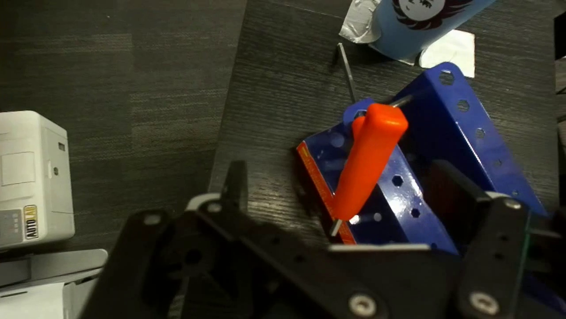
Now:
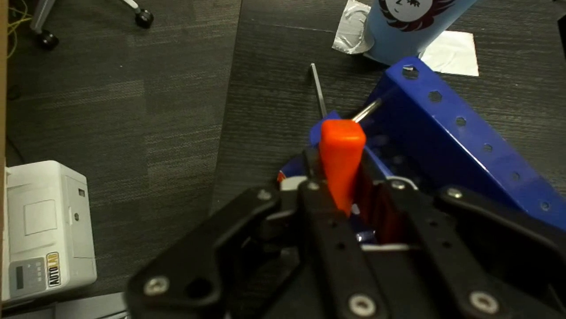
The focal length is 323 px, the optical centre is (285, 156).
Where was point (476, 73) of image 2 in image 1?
[472, 75]
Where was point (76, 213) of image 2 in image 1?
[55, 167]
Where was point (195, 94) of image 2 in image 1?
[185, 55]
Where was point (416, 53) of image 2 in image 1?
[420, 50]
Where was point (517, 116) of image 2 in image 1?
[503, 120]
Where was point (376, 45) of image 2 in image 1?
[383, 38]
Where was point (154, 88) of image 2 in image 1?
[143, 45]
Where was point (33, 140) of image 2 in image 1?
[10, 87]
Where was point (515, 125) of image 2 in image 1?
[500, 129]
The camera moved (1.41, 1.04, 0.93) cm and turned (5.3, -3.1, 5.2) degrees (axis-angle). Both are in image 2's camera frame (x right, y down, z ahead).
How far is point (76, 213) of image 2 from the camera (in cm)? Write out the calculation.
Match in image 1: (55, 167)
Lens distortion: small
Without the rotation = (55, 167) rotated by (-5.3, 3.1, -5.2) degrees = (81, 216)
Parallax in x = 81 − 76 = 5 px, too small to triangulate
Estimated depth ≈ 112.4 cm
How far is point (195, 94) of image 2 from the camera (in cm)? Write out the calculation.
Match in image 1: (185, 55)
Lens distortion: small
Without the rotation = (185, 55) rotated by (-5.3, 3.1, -5.2) degrees = (199, 96)
Parallax in x = 199 − 195 = 4 px, too small to triangulate
Estimated depth ≈ 143.6 cm
